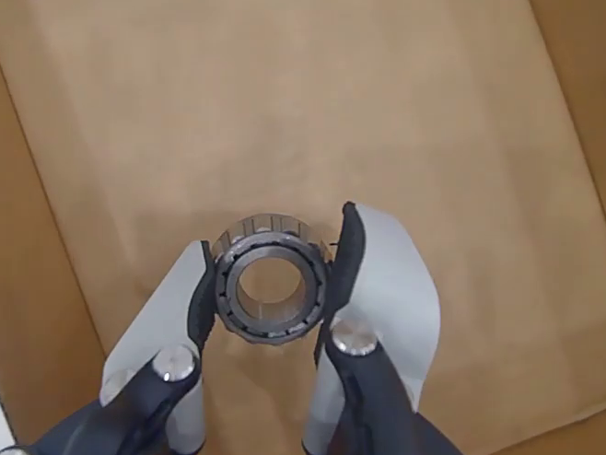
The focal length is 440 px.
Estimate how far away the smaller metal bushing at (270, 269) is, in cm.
12.5
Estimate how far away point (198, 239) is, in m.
0.169
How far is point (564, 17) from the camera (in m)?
0.140
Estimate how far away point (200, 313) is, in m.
0.105
